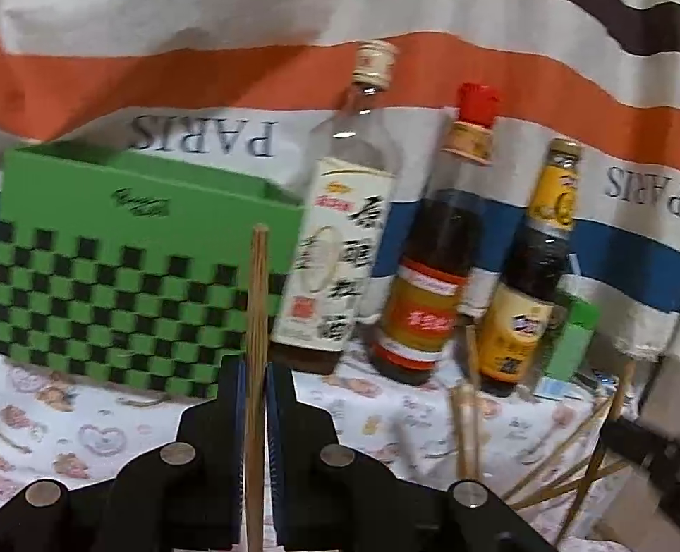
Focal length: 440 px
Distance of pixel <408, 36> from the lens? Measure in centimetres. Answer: About 31.2 cm
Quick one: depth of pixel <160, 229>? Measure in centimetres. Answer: About 21.5 cm
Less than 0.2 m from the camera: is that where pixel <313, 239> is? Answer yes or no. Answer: No
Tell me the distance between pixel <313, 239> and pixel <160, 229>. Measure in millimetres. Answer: About 116 mm
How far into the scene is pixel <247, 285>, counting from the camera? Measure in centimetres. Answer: About 24.1 cm
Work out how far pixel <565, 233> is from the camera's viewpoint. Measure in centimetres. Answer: About 35.9 cm
